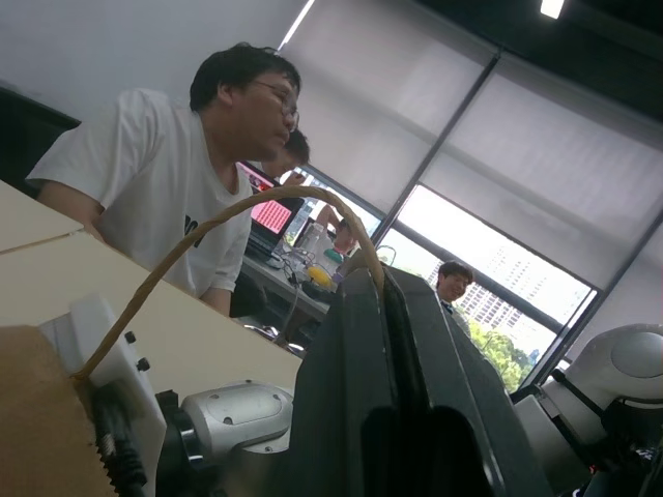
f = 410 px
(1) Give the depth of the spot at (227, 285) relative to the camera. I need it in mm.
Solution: It's roughly 1041 millimeters from the lens.
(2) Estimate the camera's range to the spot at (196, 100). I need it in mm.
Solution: Maybe 964 millimeters.
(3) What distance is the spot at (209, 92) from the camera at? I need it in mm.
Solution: It's roughly 945 millimeters from the lens.
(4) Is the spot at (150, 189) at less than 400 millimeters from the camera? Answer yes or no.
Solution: No
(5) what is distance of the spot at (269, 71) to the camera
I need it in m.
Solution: The camera is 0.931 meters from the spot at (269, 71).
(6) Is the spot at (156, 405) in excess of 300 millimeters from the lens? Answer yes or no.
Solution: No
